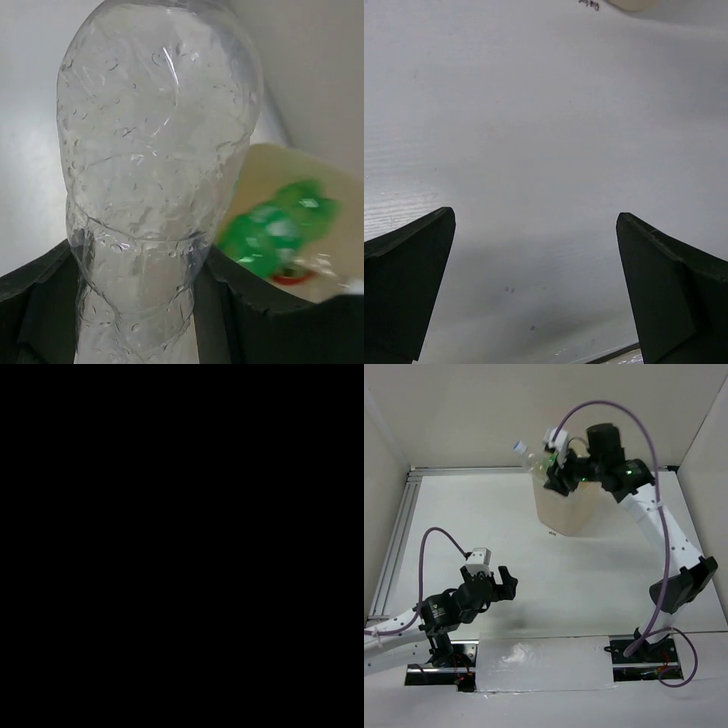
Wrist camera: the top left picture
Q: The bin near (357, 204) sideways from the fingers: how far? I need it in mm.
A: Right by 207 millimetres.
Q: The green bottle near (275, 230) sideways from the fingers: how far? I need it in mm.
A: Right by 112 millimetres.
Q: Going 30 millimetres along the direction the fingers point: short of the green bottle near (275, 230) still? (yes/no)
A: Yes.
